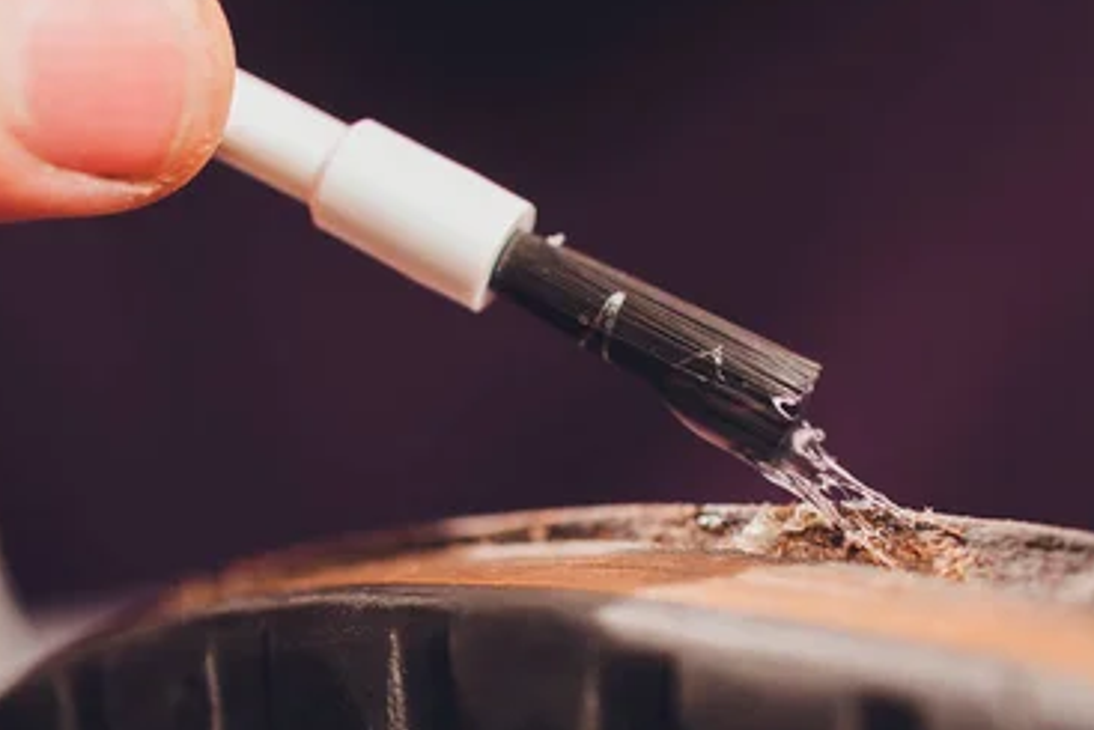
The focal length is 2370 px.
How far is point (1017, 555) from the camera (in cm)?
12.4
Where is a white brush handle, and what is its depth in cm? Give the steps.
Location: (377, 192)
Edge pixels: (231, 111), (499, 257)
Span in pixels = sqrt((499 - 231)^2 + (257 - 111)^2) = 305 px
Actual span ≈ 1.8 cm
Distance from the camera = focal length * actual span / span in pixels = 2370 * 1.8 / 305 = 14.0 cm
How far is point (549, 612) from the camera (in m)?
0.116
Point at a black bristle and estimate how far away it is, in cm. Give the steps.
Location: (666, 347)
Edge pixels: (505, 254), (803, 421)
Span in pixels = sqrt((803 - 505)^2 + (421 - 254)^2) = 342 px
Actual span ≈ 1.9 cm
Distance from the camera = focal length * actual span / span in pixels = 2370 * 1.9 / 342 = 13.2 cm
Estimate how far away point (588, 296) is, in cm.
13.5
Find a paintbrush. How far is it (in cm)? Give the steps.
Location: (517, 263)
Edge pixels: (231, 108), (809, 430)
Span in pixels = sqrt((809 - 231)^2 + (430 - 108)^2) = 662 px
Actual span ≈ 3.8 cm
Distance from the camera = focal length * actual span / span in pixels = 2370 * 3.8 / 662 = 13.6 cm
